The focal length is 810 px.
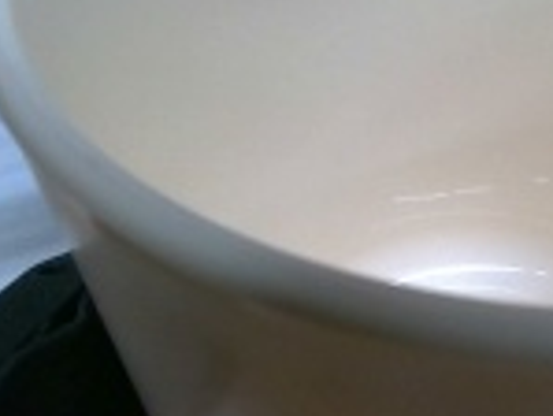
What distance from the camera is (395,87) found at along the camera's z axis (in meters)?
0.112

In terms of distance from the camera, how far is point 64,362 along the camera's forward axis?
0.076 m

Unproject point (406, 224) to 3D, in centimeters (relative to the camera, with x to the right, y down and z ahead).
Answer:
(2.1, 0.3, 12.7)

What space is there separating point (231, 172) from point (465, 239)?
0.149ft

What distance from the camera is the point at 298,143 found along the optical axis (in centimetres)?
10.9

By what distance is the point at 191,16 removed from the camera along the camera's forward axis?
0.299 ft

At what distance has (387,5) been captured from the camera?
0.342ft

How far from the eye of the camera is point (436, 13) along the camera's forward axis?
10.6 cm

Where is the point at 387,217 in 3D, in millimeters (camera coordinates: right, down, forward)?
(18, 1, 126)

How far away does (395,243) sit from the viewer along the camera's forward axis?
0.127m

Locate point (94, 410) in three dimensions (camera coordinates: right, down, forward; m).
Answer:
(-0.017, 0.019, 0.080)

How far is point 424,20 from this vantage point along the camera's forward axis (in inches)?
4.19

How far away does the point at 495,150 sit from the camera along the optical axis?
0.394 ft
